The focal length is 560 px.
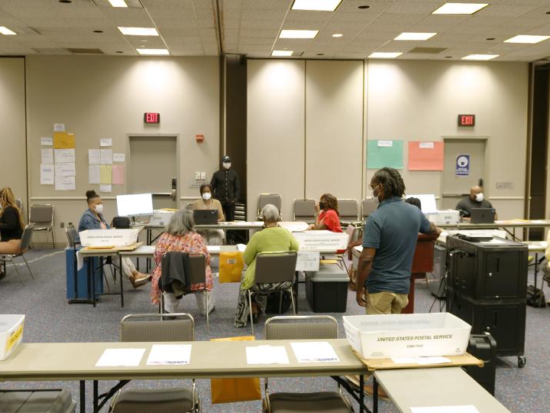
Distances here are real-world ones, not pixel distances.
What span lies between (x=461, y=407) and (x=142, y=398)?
5.60ft

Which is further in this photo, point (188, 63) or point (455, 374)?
point (188, 63)

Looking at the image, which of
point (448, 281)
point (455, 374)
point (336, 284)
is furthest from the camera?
point (336, 284)

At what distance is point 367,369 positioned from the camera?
2.61 metres

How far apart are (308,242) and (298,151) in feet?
15.8

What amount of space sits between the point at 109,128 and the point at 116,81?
35.4 inches

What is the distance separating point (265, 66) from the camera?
10499mm

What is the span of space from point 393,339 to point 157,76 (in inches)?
350

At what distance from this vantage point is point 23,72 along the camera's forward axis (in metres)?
10.4

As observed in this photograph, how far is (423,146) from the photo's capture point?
35.7ft

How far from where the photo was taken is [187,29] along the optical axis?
27.0 ft

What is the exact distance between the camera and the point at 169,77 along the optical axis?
413 inches

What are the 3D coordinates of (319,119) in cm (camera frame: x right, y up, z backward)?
(86, 166, -1068)

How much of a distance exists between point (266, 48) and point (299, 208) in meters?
2.98

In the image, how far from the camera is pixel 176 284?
530 cm

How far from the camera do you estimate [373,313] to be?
385 centimetres

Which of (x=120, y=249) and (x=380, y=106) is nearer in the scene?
(x=120, y=249)

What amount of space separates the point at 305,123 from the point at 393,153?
181 centimetres

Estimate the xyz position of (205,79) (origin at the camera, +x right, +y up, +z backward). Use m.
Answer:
(-1.32, 2.40, -10.51)

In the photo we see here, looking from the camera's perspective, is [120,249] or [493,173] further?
[493,173]

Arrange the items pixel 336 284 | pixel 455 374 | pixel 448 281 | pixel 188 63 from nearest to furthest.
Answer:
pixel 455 374
pixel 448 281
pixel 336 284
pixel 188 63

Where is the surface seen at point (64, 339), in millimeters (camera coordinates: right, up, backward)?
(-1956, -1239, -5166)

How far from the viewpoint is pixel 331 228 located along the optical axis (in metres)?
6.93
